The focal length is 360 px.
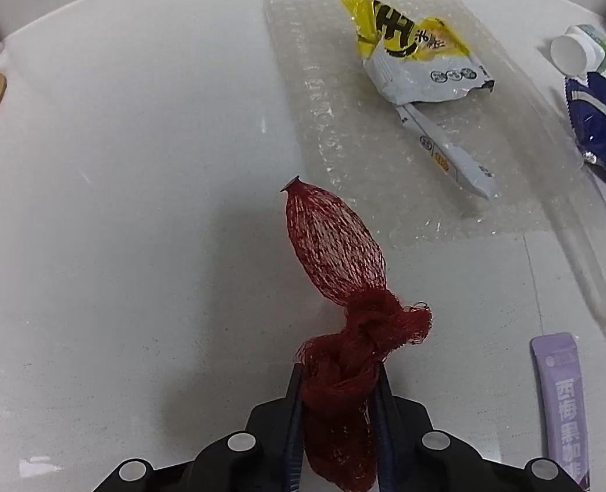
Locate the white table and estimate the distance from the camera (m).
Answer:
(106, 199), 0.175 m

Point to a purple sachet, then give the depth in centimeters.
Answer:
(563,409), 11.9 centimeters

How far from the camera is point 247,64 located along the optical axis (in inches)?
8.30

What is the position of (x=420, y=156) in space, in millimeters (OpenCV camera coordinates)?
(59, -48, 175)

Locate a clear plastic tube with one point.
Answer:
[590, 246]

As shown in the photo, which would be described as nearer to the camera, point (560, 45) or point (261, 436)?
point (261, 436)

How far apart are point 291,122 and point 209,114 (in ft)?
0.161

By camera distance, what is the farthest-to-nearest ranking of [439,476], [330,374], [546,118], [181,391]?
1. [546,118]
2. [181,391]
3. [330,374]
4. [439,476]

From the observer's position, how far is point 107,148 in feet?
0.625

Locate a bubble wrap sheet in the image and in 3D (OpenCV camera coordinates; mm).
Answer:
(339, 113), at (19, -74, 188)

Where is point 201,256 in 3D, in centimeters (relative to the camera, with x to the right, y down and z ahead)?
(-4.6, 0.4, 15.9)

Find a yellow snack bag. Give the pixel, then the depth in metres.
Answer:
[410, 48], 0.189 metres

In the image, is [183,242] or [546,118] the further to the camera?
[546,118]

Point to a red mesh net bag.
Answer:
(339,281)

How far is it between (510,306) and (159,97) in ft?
0.765

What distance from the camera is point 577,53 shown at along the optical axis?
0.635ft

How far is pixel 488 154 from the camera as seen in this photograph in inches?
6.93

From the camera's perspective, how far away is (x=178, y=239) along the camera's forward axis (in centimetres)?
16.3

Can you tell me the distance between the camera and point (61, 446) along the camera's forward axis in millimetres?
125

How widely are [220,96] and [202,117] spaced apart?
0.019 meters

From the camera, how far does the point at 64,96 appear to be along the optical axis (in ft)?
0.722

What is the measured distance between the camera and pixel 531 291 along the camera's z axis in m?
0.146

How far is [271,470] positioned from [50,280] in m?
0.163
